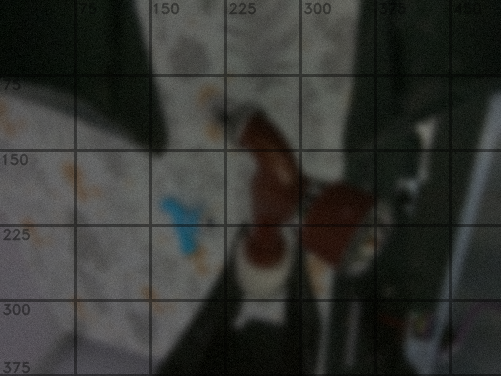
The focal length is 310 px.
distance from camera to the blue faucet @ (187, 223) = 471 millimeters
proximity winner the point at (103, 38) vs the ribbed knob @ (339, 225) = the point at (103, 38)
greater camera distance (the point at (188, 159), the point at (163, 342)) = the point at (163, 342)
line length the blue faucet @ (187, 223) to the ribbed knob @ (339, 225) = 373 millimeters
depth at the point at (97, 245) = 615 millimeters
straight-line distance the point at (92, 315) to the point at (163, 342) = 195 millimeters
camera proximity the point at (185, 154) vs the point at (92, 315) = the point at (185, 154)
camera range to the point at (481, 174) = 346 millimeters
